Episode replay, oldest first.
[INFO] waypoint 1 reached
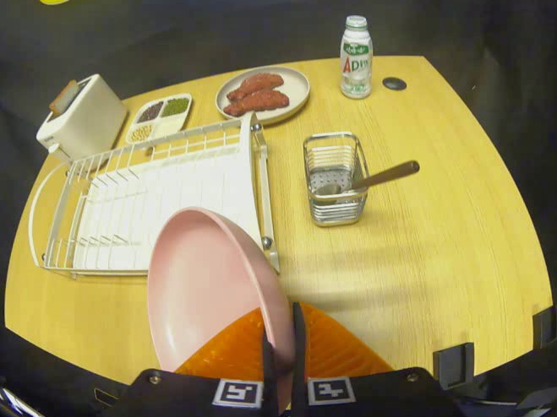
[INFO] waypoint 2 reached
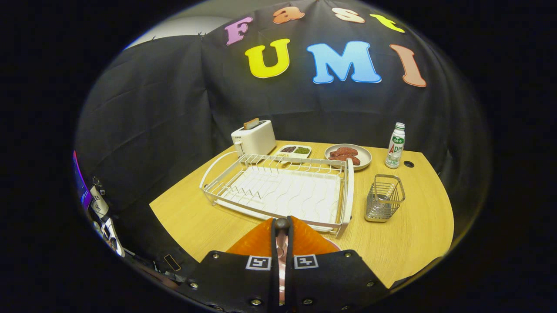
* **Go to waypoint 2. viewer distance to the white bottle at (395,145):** 39.1 centimetres.
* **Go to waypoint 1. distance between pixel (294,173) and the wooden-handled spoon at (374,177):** 17.9 centimetres.
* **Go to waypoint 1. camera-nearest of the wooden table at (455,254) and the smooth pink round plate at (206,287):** The smooth pink round plate.
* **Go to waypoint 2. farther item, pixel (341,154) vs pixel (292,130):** Pixel (292,130).
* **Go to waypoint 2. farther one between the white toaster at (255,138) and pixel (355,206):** The white toaster at (255,138).
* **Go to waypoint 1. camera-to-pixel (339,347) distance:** 9.4 centimetres.
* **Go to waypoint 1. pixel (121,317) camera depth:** 34.5 centimetres.
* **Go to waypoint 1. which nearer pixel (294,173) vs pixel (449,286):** Pixel (449,286).
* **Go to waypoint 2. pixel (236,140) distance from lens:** 56.6 centimetres.
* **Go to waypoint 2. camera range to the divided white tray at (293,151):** 65.4 centimetres.
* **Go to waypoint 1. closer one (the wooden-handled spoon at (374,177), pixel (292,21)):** The wooden-handled spoon at (374,177).
